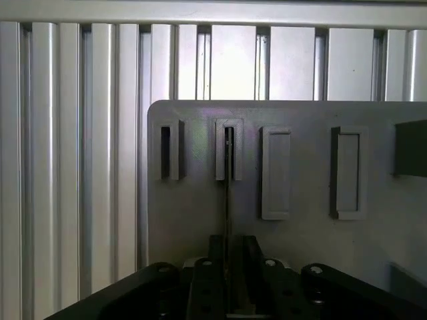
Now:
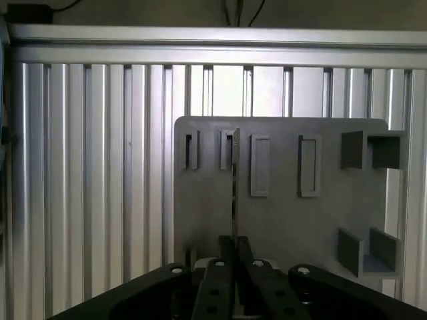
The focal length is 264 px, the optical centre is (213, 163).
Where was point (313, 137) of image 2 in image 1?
[356, 130]
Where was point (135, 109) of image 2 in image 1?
[98, 87]
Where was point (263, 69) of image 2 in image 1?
[284, 31]
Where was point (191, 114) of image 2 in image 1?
[178, 95]
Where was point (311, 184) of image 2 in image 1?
[353, 201]
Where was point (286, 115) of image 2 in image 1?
[317, 98]
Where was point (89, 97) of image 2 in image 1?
[32, 69]
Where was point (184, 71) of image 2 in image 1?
[169, 32]
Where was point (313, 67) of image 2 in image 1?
[358, 28]
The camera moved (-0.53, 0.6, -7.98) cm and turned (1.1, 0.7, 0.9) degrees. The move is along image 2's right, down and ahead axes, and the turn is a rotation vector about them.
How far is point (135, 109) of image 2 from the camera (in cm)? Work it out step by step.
Match in image 1: (98, 87)
Lens distortion: small
Without the rotation = (98, 87) rotated by (-1.1, -0.7, -0.9) degrees = (94, 94)
Parallax in x = 94 - 135 = -41 px
Pixels from centre = 94 - 213 = -119 px
Depth = (focal length · move right - pixels from centre · move ahead) / parallax = (264 · (-0.53) - (-119) · (-7.98)) / (-41) = (-139.92 - 949.62) / (-41) = -1089.54 / (-41) = 26.6 cm
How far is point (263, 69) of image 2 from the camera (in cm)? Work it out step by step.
Match in image 1: (284, 31)
Lens distortion: small
Without the rotation = (284, 31) rotated by (-1.1, -0.7, -0.9) degrees = (278, 37)
Parallax in y = 37 - 69 = -32 px
Pixels from centre = 37 - 163 = -126 px
Depth = (focal length · move down - pixels from centre · move ahead) / parallax = (264 · 0.6 - (-126) · (-7.98)) / (-32) = (158.4 - 1005.48) / (-32) = -847.08 / (-32) = 26.5 cm
